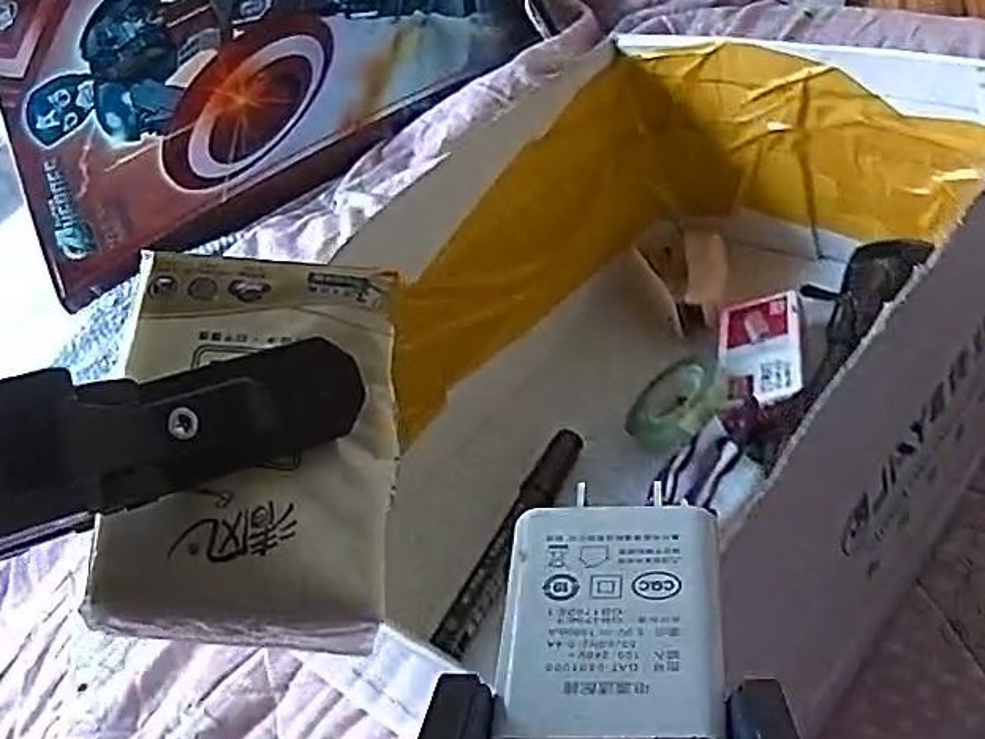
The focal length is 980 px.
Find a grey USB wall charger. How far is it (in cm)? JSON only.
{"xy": [606, 646], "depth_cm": 12.2}
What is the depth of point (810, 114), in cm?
41.2
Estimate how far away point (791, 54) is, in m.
0.39
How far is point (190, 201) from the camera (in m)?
0.67
